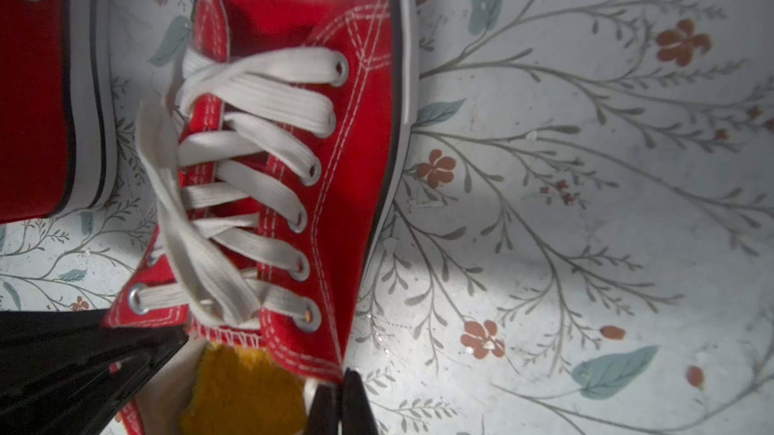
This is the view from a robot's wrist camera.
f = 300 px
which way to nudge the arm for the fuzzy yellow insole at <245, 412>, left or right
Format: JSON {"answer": "left"}
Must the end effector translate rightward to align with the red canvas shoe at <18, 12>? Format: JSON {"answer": false}
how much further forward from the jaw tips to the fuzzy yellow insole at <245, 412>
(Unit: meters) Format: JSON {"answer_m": 0.025}
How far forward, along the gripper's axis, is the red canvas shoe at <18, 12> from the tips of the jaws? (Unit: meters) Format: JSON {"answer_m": 0.090}
